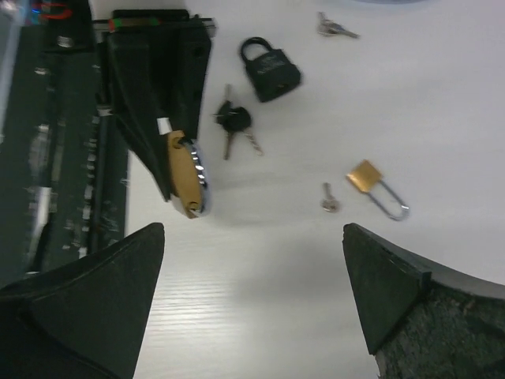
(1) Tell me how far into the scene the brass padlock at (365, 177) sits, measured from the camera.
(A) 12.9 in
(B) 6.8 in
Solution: A
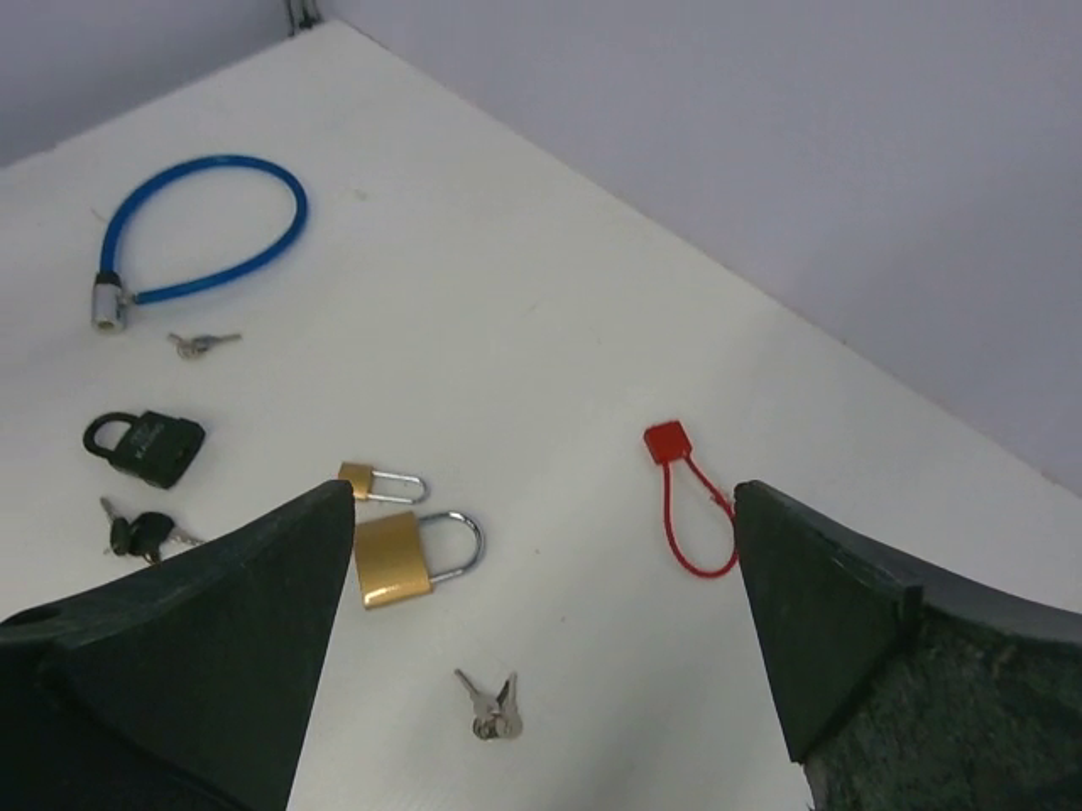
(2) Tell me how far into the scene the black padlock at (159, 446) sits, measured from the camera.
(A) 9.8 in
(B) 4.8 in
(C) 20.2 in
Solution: C
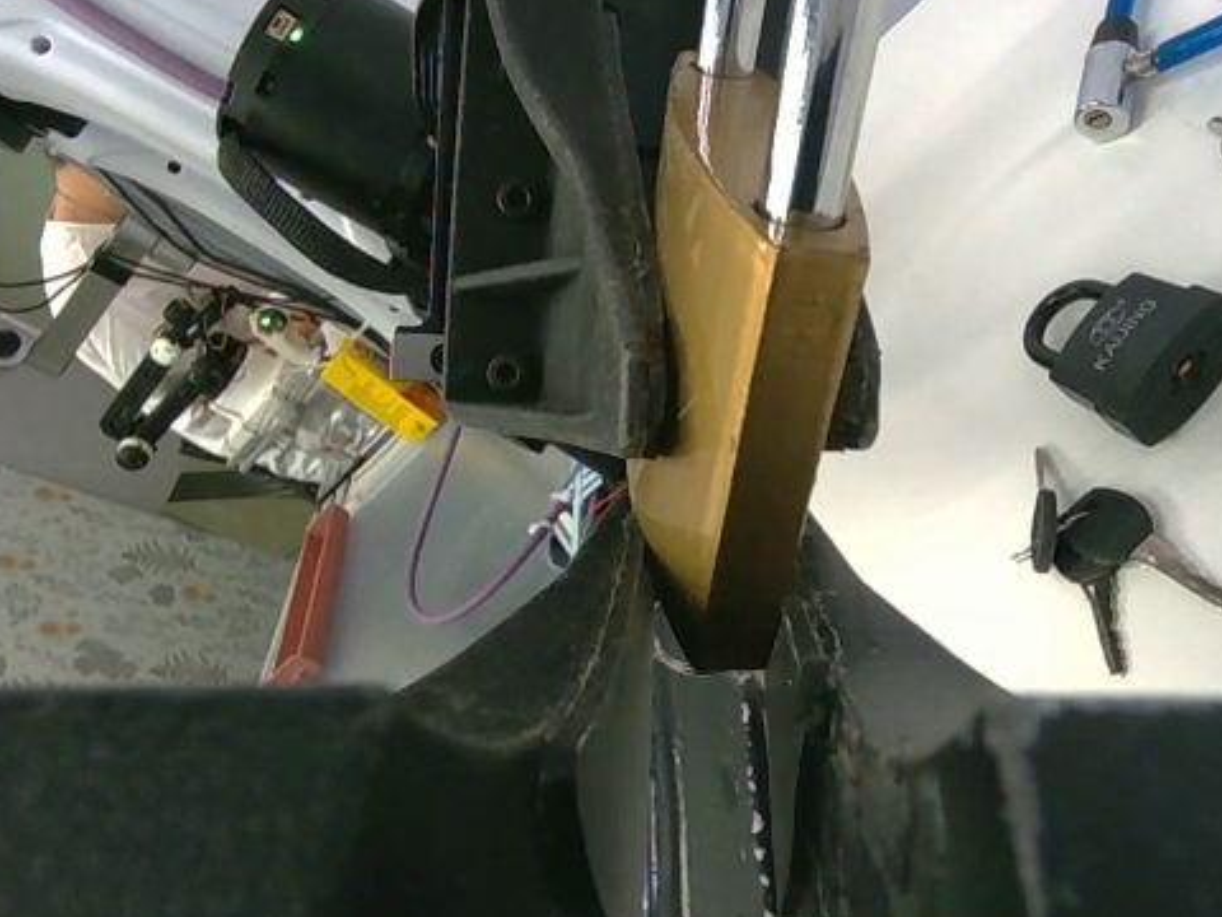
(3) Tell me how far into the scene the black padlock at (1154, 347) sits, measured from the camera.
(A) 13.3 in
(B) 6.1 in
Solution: A
